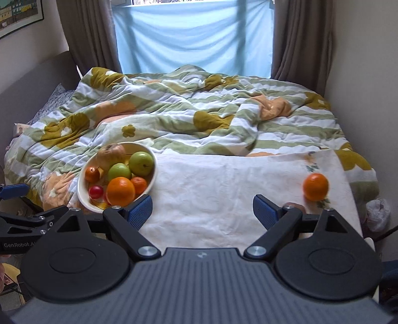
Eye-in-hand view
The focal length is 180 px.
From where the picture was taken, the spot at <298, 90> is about 1.04 m away.
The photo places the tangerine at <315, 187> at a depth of 0.30 m.
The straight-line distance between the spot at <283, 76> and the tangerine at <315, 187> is 1.20 m.
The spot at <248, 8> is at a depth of 1.04 m.
